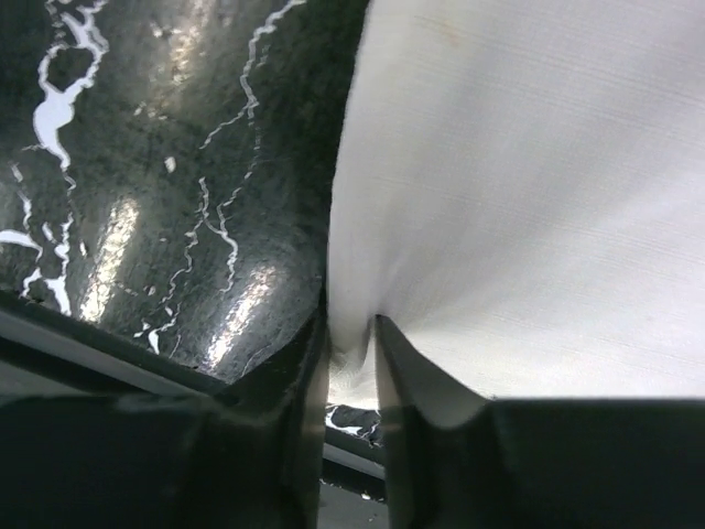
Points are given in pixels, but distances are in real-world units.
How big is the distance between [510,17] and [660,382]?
142mm

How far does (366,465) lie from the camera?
21.6 centimetres

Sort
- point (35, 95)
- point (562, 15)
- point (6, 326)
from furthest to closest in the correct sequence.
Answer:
1. point (6, 326)
2. point (35, 95)
3. point (562, 15)

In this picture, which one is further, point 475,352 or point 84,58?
point 475,352

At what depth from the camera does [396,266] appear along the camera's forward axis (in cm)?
13.0

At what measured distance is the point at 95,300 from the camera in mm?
153

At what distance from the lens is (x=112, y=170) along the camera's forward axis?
0.396 ft

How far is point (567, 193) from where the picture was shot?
0.369ft

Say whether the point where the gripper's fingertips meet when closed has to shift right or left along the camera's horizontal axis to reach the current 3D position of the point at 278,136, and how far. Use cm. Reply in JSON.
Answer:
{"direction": "left", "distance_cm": 1.9}

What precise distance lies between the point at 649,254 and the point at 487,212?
0.166 feet

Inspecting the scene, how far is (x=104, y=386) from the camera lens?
0.618 feet

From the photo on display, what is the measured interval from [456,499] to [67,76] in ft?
0.41

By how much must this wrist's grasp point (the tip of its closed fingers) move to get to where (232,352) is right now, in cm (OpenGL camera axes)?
(-4.6, -1.2, -1.6)

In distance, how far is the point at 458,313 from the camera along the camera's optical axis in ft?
0.46

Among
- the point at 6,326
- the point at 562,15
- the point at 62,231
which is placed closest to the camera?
the point at 562,15

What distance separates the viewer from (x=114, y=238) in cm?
13.6

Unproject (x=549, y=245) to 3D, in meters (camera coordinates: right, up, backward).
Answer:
(0.055, 0.007, -0.123)

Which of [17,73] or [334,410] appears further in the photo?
[334,410]

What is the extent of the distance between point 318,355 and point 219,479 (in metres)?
0.07

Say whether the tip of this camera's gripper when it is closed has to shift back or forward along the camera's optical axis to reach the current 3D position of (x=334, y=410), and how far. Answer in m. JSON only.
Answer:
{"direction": "forward", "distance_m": 0.036}

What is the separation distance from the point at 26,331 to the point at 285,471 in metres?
0.16

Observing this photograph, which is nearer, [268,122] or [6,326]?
[268,122]

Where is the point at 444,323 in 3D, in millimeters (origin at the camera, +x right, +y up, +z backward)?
(29, -18, -144)

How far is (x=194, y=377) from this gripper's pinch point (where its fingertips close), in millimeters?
76

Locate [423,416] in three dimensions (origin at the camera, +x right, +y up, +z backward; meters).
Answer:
(0.010, -0.022, -0.064)

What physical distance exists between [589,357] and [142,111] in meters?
0.16

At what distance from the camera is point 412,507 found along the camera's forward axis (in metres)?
0.07
